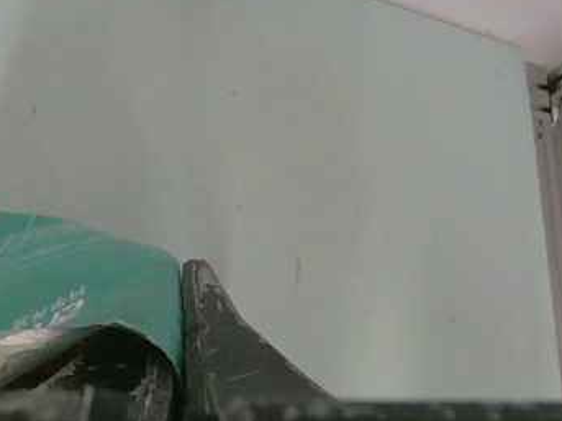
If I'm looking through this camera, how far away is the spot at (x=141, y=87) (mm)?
578 mm

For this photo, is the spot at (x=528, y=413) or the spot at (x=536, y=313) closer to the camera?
the spot at (x=528, y=413)

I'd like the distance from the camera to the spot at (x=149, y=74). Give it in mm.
586 mm

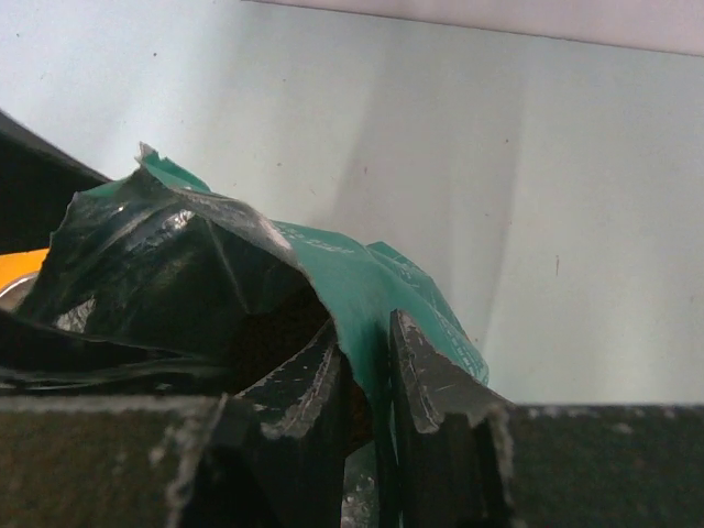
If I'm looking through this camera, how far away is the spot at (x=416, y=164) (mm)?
557 mm

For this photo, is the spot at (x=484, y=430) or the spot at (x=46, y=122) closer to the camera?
the spot at (x=484, y=430)

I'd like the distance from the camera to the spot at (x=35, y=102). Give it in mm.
640 mm

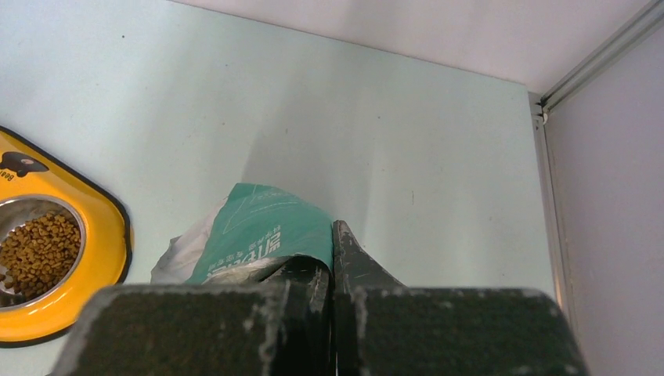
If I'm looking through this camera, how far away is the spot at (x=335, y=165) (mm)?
567 mm

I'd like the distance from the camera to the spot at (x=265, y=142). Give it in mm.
562 mm

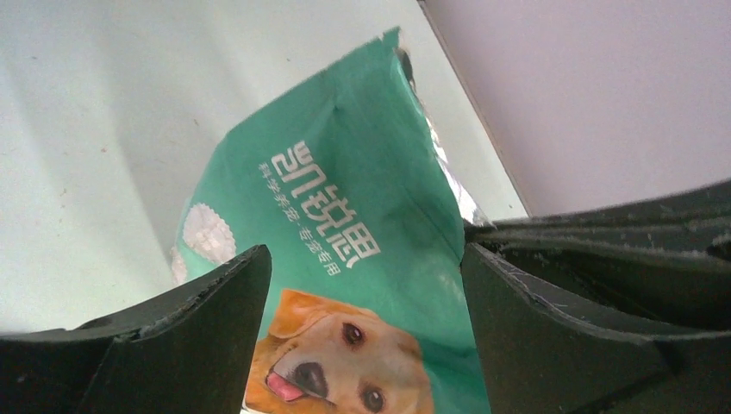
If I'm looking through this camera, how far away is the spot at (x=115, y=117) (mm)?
423 mm

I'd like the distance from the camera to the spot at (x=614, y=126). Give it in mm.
586 mm

